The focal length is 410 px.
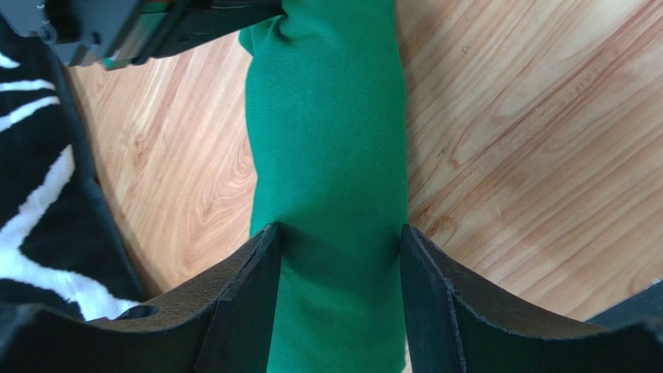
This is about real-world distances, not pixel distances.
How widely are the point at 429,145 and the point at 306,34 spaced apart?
0.068m

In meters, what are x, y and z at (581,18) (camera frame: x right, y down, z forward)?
(0.083, -0.056, 0.133)

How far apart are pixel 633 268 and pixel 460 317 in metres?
0.092

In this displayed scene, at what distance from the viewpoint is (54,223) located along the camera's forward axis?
0.364 metres

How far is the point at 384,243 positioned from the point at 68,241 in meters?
0.320

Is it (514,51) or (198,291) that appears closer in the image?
(198,291)

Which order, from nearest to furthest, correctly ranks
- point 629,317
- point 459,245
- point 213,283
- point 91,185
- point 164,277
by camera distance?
point 213,283, point 629,317, point 459,245, point 164,277, point 91,185

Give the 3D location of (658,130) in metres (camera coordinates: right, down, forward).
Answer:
(0.101, -0.017, 0.122)

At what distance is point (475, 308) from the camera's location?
7.7 centimetres

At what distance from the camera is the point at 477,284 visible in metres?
0.092

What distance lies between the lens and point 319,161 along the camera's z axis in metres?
0.150

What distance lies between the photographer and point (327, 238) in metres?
0.150

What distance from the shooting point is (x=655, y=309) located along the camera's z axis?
128 millimetres

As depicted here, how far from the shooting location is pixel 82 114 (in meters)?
0.438

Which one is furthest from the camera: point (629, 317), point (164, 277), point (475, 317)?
point (164, 277)

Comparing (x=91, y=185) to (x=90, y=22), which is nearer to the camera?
(x=90, y=22)

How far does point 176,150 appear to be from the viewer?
31.7cm

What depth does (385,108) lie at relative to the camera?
0.504ft

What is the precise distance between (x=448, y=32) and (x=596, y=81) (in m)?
0.059

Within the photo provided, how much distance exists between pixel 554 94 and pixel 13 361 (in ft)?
0.512

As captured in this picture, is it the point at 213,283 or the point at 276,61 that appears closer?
the point at 213,283

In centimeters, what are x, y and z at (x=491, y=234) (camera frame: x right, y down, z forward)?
(6.3, 1.9, 16.0)

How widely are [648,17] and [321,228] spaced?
12.4cm
